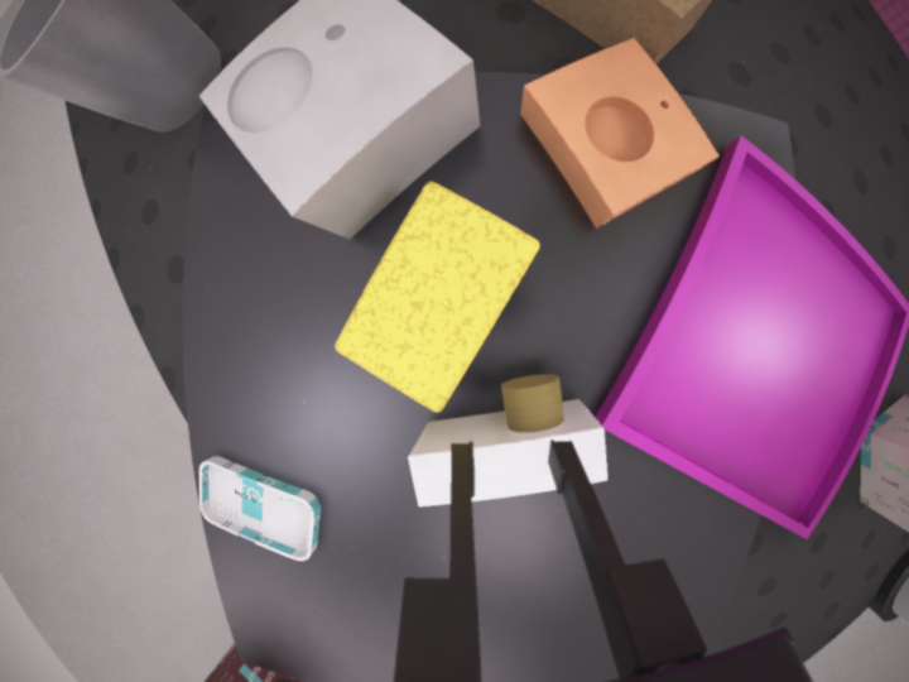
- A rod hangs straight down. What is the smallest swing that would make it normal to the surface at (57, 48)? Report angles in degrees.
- 90°
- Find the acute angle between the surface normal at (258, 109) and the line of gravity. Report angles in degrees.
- 0°
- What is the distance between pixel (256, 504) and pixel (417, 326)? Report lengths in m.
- 0.179 meters
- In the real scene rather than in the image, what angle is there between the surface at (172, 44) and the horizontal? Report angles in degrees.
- 87°
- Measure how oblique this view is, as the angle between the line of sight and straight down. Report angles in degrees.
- 8°
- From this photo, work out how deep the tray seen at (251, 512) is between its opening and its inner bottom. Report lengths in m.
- 0.009 meters
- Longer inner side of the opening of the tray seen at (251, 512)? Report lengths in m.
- 0.087 meters
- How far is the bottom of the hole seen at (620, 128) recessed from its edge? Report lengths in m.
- 0.012 meters
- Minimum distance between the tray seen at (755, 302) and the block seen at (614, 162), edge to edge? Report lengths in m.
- 0.015 meters
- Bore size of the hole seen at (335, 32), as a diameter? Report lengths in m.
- 0.010 meters
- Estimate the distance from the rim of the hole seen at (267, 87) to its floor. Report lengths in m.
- 0.004 meters
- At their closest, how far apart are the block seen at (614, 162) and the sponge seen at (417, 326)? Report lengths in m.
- 0.039 meters
